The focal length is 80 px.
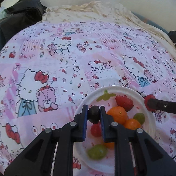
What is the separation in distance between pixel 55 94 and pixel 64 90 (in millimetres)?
23

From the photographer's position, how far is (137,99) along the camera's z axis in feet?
0.60

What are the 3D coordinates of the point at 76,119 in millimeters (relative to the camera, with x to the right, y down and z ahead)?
(-13, 35, 88)

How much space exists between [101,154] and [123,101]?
0.12 meters

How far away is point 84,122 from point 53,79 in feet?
0.46

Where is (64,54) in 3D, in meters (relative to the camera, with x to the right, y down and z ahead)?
(-0.077, -0.106, 0.241)

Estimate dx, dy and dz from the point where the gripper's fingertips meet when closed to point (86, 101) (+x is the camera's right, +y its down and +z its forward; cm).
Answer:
(-1.1, -0.7, 3.2)

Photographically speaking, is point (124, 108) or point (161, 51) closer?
point (124, 108)

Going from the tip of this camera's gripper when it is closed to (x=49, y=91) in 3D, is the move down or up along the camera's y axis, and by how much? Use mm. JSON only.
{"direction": "up", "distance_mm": 25}

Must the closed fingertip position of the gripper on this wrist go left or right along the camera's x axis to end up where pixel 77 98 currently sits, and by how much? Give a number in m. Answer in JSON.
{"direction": "left", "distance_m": 0.030}

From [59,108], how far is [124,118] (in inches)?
5.03

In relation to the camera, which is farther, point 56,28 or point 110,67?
point 56,28

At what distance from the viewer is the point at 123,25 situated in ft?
1.90

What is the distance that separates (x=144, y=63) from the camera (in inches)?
10.40

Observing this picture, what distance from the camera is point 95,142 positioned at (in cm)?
13.9

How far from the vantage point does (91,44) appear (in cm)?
28.9

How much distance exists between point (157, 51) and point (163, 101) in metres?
0.50

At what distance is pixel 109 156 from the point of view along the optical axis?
4.87 inches

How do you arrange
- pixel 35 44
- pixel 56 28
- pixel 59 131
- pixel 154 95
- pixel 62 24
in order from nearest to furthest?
pixel 59 131
pixel 154 95
pixel 35 44
pixel 56 28
pixel 62 24

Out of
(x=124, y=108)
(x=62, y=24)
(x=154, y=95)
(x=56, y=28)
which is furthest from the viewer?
(x=62, y=24)

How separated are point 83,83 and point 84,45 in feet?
0.57

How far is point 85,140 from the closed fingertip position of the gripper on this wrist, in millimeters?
68

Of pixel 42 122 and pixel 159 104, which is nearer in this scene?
pixel 159 104

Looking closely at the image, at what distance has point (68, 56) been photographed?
0.786ft

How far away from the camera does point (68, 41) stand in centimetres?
28.0

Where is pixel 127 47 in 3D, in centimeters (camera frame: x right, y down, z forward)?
(16.6, -17.4, 30.3)

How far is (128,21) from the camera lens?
2.226 ft
